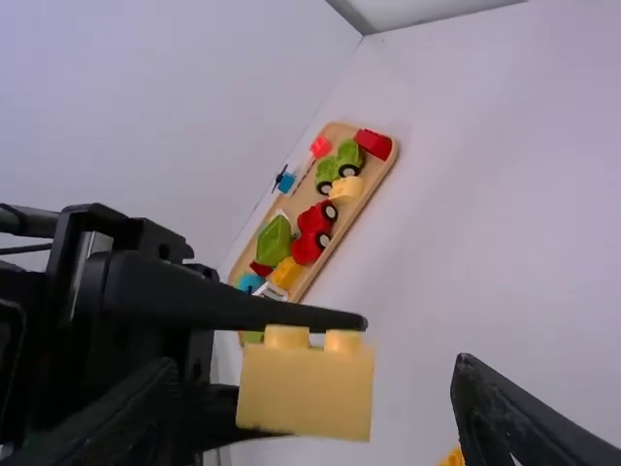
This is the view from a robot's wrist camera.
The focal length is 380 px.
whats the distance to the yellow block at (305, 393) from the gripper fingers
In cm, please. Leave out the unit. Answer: 0.5
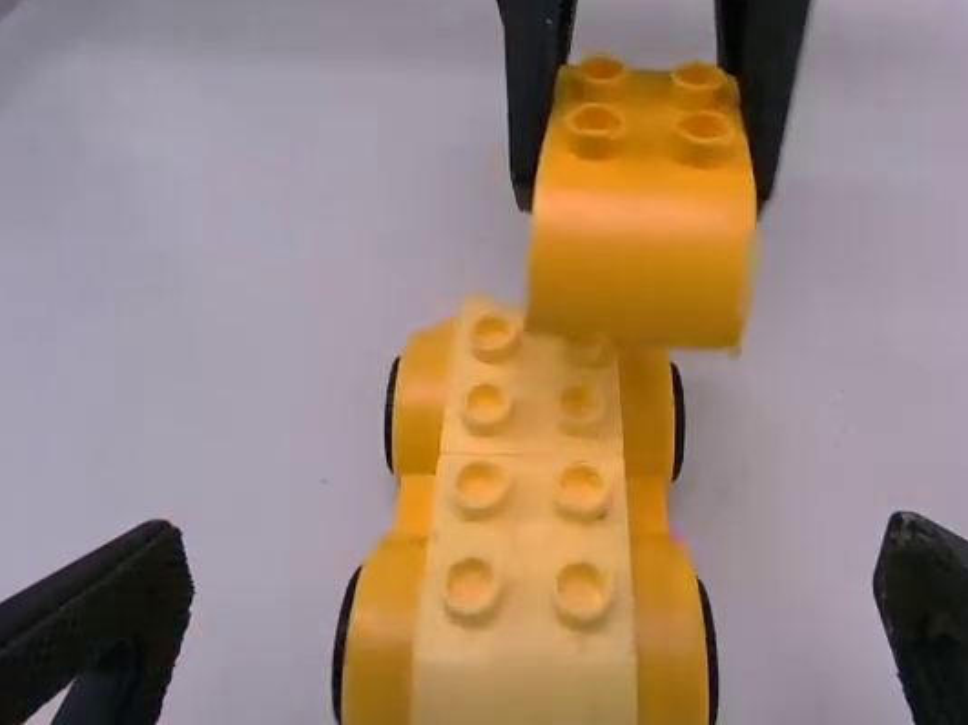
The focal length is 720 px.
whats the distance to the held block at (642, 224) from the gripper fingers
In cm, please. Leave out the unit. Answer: 4.8
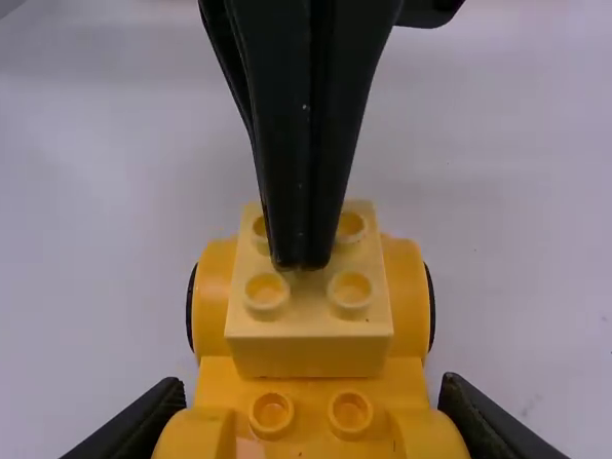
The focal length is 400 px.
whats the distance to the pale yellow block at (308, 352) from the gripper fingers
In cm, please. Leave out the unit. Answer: 2.4
